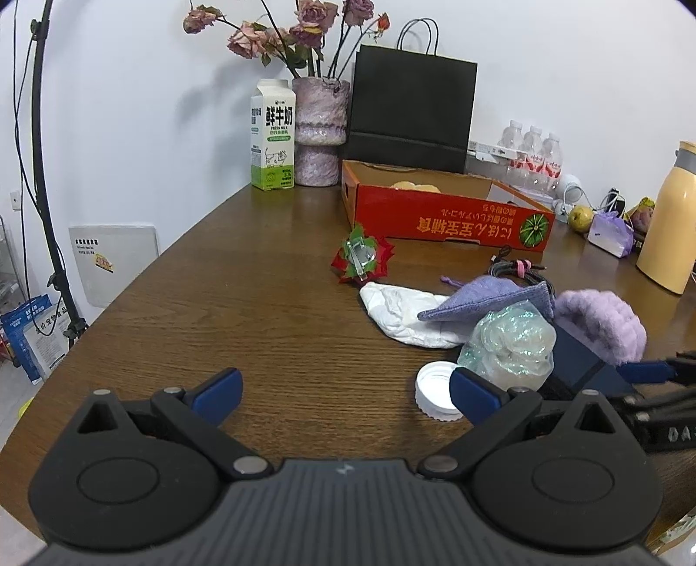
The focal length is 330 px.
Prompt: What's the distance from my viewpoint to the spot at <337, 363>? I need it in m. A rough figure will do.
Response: About 0.22 m.

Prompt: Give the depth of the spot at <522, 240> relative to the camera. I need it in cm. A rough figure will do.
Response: It's about 46 cm away.

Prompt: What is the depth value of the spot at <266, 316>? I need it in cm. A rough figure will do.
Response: I'd estimate 27 cm.

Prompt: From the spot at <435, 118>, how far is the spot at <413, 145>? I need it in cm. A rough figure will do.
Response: Roughly 8 cm.

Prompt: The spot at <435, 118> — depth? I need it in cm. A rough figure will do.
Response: Its depth is about 60 cm.

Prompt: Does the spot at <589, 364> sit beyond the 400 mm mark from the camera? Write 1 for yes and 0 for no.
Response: 0

